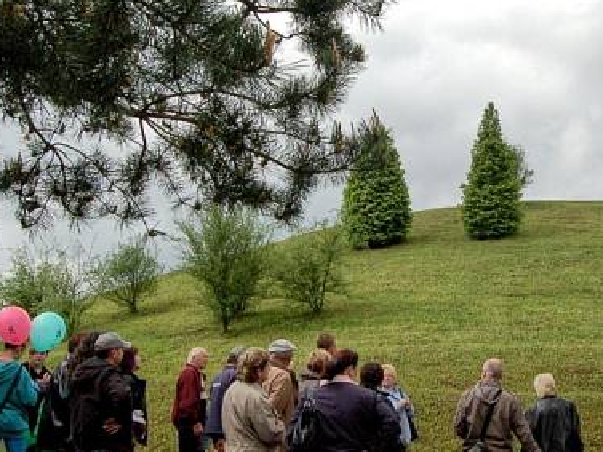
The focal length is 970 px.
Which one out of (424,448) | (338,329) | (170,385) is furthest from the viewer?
(338,329)

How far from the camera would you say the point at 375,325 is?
3009cm

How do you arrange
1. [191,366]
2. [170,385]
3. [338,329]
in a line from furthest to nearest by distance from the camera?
[338,329], [170,385], [191,366]

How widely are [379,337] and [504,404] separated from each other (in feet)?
61.9

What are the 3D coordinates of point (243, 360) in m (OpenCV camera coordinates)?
(-0.43, 1.01, 7.33)

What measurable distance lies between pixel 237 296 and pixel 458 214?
29.5m

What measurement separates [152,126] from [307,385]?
2.68 m

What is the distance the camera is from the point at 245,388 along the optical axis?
7.26m

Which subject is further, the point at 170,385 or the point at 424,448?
the point at 170,385

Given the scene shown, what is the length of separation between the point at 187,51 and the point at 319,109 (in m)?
1.23

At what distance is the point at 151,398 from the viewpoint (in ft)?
73.7

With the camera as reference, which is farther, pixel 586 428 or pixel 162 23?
pixel 586 428

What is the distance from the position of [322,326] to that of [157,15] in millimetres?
24714

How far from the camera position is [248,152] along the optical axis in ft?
26.2

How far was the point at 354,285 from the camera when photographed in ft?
126

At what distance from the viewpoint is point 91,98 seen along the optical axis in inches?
271

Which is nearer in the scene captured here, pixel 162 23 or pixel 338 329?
pixel 162 23

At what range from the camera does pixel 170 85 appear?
24.6 feet

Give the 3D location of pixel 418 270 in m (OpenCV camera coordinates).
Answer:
(4.98, 1.91, 41.08)

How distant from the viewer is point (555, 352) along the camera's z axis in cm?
2464

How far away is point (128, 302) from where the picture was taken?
132ft

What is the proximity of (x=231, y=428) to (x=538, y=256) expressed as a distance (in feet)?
121

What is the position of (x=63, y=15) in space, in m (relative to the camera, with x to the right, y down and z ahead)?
(-1.62, -1.44, 6.69)
